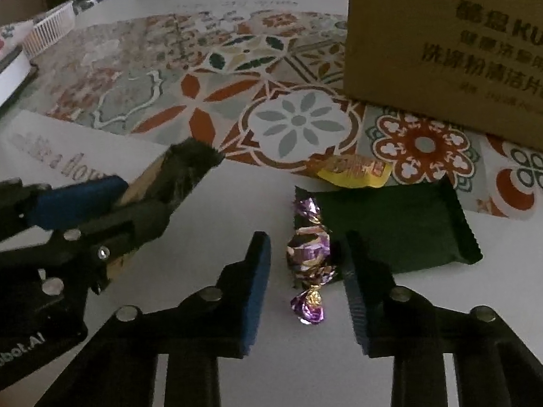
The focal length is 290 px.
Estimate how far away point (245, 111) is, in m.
0.217
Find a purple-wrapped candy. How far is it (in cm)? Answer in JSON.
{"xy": [309, 264], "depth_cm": 11.2}
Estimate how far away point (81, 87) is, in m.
0.276
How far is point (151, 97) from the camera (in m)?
0.240
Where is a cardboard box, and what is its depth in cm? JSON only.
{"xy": [477, 25], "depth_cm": 13.7}
